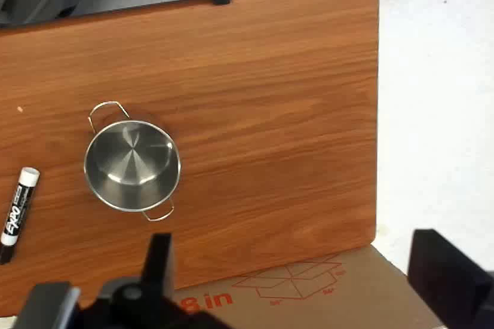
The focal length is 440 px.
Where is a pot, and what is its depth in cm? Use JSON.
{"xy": [132, 185], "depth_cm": 48.9}
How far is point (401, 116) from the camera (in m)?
1.244
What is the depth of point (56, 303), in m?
0.107
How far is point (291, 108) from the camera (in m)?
0.507
